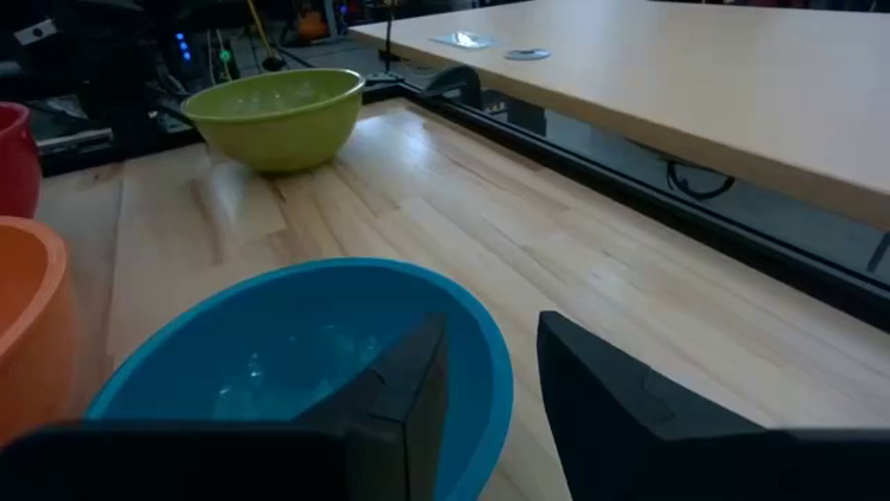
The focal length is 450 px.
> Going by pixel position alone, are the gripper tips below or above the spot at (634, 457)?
above
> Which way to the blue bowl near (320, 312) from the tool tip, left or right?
left
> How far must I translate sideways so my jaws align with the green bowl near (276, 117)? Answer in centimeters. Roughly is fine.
left: 17 cm
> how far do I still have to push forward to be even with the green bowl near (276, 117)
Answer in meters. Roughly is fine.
0.34 m
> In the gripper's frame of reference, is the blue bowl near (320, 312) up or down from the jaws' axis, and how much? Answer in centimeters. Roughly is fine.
down: 5 cm
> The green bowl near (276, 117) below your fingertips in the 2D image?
no
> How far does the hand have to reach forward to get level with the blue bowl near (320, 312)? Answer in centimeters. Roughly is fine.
11 cm
